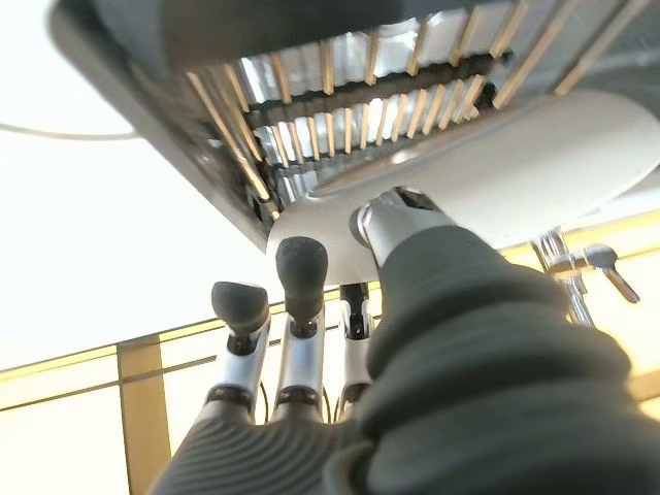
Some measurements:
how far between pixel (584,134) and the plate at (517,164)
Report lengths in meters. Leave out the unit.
0.032

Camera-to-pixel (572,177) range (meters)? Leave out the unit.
0.138

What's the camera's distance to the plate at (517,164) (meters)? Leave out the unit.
0.137

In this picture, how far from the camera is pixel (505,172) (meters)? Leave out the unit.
0.137

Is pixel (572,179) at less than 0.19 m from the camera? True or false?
True.

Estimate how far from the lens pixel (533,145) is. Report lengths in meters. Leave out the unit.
0.137

